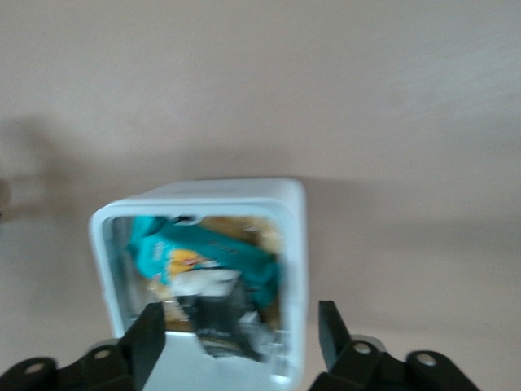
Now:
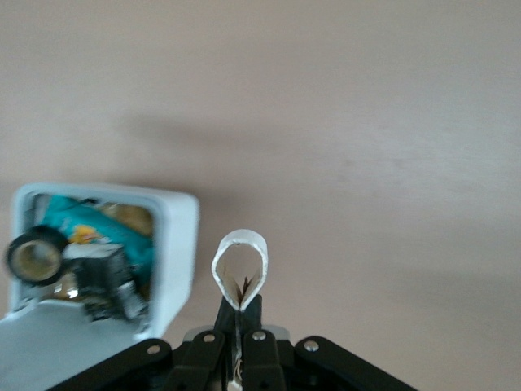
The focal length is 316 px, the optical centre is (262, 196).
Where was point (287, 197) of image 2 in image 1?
[420, 161]
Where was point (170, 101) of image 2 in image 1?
[242, 60]
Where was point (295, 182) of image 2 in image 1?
[430, 138]
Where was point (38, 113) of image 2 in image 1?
[88, 109]
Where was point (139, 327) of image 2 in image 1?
[275, 363]
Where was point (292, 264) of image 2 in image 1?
[434, 245]
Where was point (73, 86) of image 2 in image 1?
[119, 67]
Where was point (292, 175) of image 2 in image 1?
[425, 130]
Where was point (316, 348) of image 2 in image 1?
on the gripper
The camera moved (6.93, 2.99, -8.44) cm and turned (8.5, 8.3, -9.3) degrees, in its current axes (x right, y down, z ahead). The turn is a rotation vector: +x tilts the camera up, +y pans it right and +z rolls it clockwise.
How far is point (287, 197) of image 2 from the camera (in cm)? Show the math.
Match in image 1: (420, 161)
Lens distortion: small
Without the rotation = (420, 161) rotated by (-8.5, -8.3, 9.3) degrees = (366, 229)
Shift in x = 366 - 287 = 79 px
Pixels from centre = 366 - 262 = 104 px
Depth = (focal length * move right - pixels from centre * move ahead) / shift = (316 * 6.93 - 104 * (-8.44)) / 79 = (2189.88 - (-877.76)) / 79 = 3067.64 / 79 = 38.8 cm
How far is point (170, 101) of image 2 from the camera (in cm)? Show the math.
Match in image 1: (242, 60)
Lens distortion: small
Without the rotation = (242, 60) rotated by (-8.5, -8.3, 9.3) degrees = (216, 106)
Shift in x = 216 - 170 = 46 px
Pixels from centre = 216 - 262 = -46 px
Depth = (focal length * move right - pixels from centre * move ahead) / shift = (316 * 6.93 - (-46) * (-8.44)) / 46 = (2189.88 - 388.24) / 46 = 1801.64 / 46 = 39.2 cm
